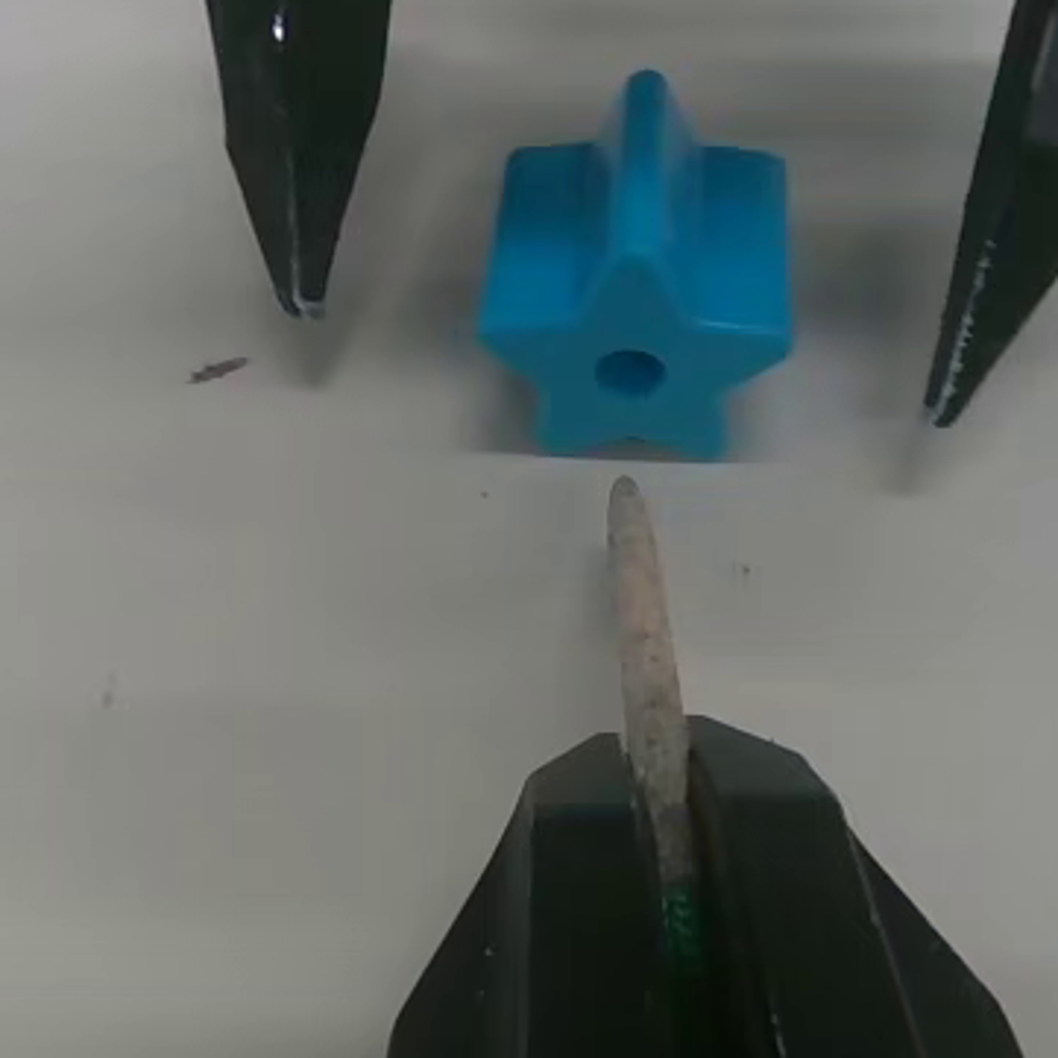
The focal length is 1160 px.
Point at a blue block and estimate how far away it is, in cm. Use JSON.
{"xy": [637, 303], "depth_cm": 11.5}
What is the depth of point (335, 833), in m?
0.112
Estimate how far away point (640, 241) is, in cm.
11.2
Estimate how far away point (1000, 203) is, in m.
0.112
